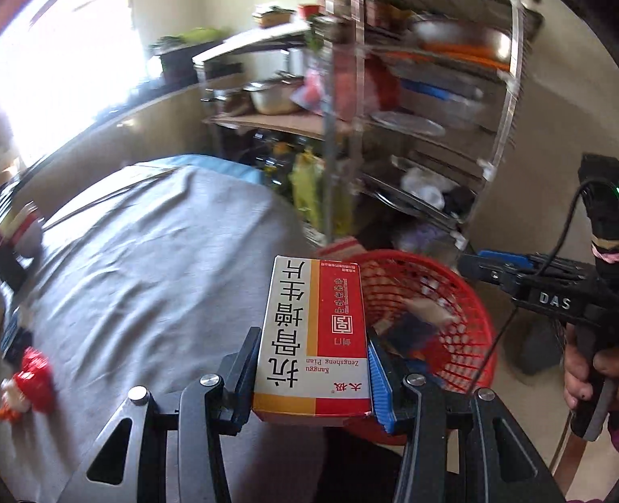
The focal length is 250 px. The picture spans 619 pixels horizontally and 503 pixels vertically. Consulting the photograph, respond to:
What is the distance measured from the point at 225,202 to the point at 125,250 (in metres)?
0.16

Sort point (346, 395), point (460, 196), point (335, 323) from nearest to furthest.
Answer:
point (346, 395)
point (335, 323)
point (460, 196)

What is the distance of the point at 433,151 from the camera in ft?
2.64

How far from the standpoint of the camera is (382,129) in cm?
48.8

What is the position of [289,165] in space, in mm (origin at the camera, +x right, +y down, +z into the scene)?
(-68, -301, 832)

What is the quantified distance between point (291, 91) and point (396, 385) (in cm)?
84.9

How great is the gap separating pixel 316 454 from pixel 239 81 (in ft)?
6.16

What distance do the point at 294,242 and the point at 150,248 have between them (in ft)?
0.63

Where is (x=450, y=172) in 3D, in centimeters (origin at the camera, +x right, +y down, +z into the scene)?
(50.7, -29.5, 76.2)

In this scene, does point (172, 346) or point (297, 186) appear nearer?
point (172, 346)

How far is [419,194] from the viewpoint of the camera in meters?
0.55

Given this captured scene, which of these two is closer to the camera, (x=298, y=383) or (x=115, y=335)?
(x=298, y=383)

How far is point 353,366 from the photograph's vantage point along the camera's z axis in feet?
0.30

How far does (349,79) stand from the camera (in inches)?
18.06

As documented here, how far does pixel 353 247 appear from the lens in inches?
20.59

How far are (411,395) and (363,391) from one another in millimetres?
22

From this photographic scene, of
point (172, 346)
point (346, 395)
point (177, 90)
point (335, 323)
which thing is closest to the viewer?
point (346, 395)

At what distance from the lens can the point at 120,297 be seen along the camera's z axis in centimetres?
22.2

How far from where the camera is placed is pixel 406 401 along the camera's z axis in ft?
0.22

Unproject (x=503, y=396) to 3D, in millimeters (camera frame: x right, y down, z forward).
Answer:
(657, 467, 525)

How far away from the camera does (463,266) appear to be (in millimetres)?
170

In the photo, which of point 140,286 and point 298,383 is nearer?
point 298,383

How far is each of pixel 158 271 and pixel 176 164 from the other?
33.0 cm
